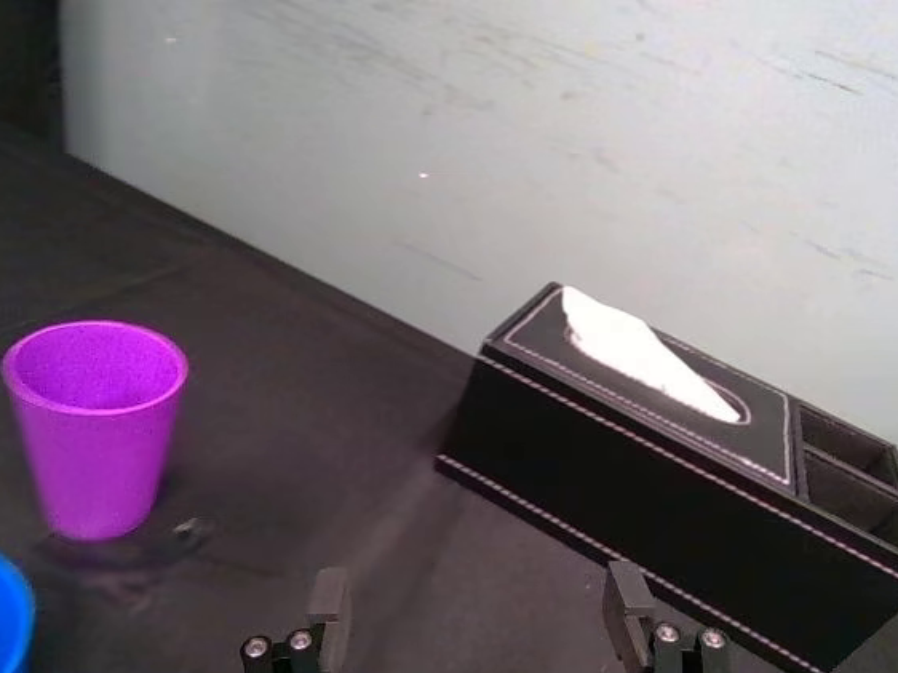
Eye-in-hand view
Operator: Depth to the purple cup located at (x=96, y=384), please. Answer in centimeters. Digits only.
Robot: 28.5
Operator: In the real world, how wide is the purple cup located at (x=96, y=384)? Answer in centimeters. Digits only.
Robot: 6.0
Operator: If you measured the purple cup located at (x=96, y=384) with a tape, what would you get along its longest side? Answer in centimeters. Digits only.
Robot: 9.2
